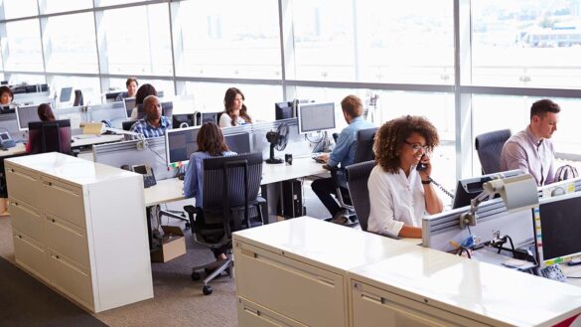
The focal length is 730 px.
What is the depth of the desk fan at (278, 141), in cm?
652.7
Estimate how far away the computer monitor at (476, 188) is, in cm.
341.4
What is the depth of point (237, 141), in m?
6.17
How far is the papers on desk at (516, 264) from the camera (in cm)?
313.9
